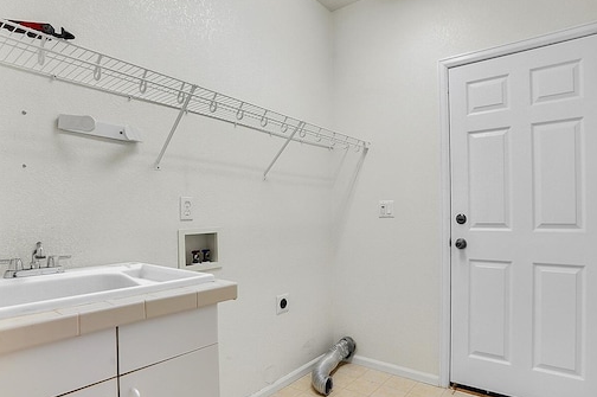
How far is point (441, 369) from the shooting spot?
2200 millimetres

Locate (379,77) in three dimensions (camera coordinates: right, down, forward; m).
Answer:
(0.56, -0.82, 2.55)

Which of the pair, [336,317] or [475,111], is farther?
[336,317]

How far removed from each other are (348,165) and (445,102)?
2.53 ft

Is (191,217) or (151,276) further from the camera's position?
(191,217)

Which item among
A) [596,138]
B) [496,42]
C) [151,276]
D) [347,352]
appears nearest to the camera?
[151,276]

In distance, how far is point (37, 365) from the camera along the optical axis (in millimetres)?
809

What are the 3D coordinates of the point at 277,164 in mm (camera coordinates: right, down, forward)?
(-124, -210, 2323)

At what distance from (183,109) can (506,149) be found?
5.61 feet

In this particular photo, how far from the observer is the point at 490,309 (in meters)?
2.06

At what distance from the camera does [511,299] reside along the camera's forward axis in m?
2.00

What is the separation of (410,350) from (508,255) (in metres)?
0.88

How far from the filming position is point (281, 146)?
2.36 meters

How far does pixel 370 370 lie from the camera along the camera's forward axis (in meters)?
2.49

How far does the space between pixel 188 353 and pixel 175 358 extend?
0.13 ft

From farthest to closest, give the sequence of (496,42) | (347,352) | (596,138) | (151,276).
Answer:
(347,352), (496,42), (596,138), (151,276)

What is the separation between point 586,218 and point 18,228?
8.01 feet

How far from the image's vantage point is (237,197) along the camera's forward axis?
6.78 feet

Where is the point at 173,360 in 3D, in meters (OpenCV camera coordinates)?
(-0.35, 0.45, 1.03)

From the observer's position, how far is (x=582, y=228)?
181 cm

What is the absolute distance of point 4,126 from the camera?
1285mm

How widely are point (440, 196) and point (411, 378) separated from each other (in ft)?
3.91

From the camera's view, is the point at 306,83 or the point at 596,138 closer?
the point at 596,138
